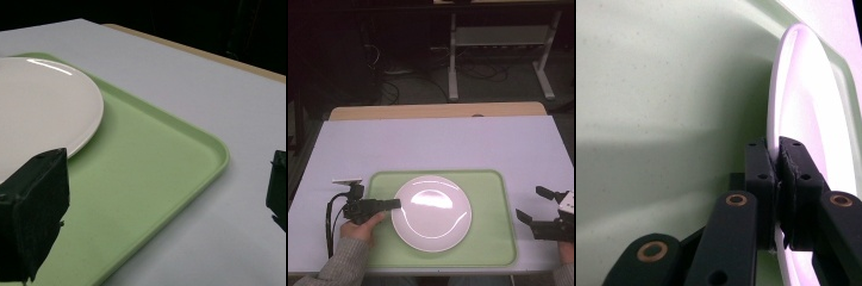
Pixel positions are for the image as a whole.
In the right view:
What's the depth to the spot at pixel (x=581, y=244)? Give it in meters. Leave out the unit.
0.085

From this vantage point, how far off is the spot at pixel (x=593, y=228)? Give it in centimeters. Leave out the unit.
8.8

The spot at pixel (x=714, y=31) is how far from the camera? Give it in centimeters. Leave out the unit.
14.9

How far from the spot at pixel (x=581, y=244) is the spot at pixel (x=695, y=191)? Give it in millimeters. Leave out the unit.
49

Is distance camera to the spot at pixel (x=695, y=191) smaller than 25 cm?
yep

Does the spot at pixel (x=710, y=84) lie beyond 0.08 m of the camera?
yep

